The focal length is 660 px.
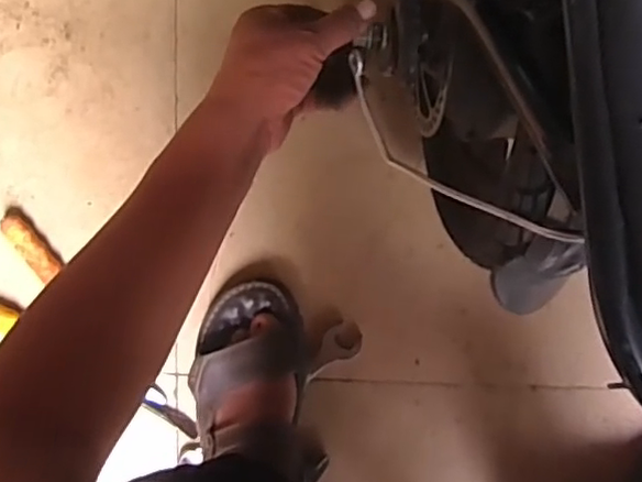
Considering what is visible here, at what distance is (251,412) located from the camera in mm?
634

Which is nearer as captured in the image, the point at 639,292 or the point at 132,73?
the point at 639,292

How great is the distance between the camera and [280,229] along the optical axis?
69.7cm

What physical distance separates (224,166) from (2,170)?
0.397 meters

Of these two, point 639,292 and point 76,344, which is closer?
point 639,292

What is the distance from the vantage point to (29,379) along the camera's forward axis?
0.360m

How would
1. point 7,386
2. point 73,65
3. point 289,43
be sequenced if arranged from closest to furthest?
point 7,386 → point 289,43 → point 73,65

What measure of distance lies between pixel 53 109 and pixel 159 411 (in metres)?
0.343

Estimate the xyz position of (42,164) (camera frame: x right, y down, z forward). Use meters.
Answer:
(-0.305, -0.083, 0.697)

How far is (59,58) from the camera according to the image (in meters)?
0.683

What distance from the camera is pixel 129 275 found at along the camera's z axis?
39.1cm

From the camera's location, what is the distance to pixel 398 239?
0.691 m

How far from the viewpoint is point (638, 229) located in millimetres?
210

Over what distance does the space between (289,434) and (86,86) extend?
417mm

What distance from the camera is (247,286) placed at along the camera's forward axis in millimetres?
675

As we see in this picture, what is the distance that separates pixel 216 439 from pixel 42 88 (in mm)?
409

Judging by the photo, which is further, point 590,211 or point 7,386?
point 7,386

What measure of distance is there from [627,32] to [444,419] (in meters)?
0.577

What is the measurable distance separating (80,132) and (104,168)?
0.047m

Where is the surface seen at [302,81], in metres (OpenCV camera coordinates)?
(-0.014, -0.109, 0.447)

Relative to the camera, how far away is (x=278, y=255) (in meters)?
0.700

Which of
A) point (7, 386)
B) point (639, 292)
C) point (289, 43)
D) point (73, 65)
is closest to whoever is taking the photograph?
point (639, 292)

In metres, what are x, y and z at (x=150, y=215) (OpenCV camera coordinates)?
(-0.106, -0.016, 0.399)
